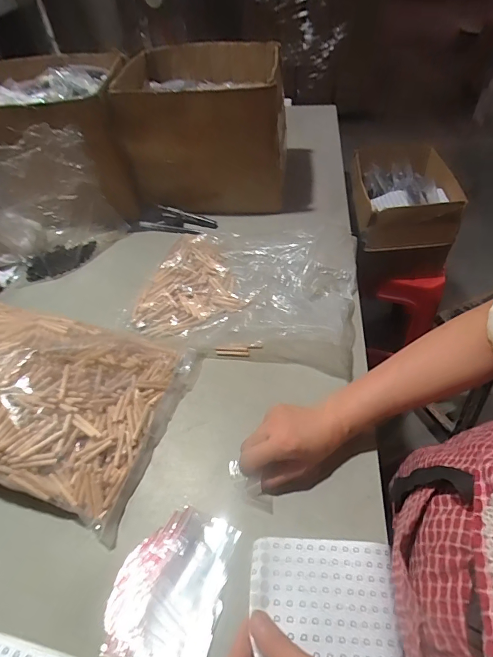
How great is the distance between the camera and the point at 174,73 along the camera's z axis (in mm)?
926

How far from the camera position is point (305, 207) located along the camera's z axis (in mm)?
833

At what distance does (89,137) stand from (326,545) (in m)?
0.807

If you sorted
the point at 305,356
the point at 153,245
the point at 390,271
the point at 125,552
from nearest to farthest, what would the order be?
the point at 125,552
the point at 305,356
the point at 153,245
the point at 390,271

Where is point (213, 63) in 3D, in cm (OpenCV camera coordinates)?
(-8.4, -67.2, 94.5)

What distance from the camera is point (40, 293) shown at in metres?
0.705

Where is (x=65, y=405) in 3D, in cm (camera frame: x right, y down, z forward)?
(-22.2, 9.5, 45.5)

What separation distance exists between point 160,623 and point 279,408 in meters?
0.238

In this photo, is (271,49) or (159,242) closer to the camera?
(159,242)

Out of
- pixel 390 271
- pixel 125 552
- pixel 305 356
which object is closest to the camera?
pixel 125 552

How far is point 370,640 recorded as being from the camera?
33.8cm

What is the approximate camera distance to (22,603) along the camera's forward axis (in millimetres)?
379

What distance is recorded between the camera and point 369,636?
0.340m

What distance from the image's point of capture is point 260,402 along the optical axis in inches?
20.46

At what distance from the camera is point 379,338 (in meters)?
1.594

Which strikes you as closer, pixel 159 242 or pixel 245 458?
pixel 245 458

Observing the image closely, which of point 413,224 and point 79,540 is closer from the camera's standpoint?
point 79,540

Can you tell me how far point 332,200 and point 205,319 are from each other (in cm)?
50.3

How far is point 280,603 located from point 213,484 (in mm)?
139

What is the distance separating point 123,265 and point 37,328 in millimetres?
248

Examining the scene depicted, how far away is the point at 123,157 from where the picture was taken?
776mm

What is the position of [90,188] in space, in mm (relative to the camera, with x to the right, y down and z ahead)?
(-307, -275, 733)

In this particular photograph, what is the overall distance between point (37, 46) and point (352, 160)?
4.777ft
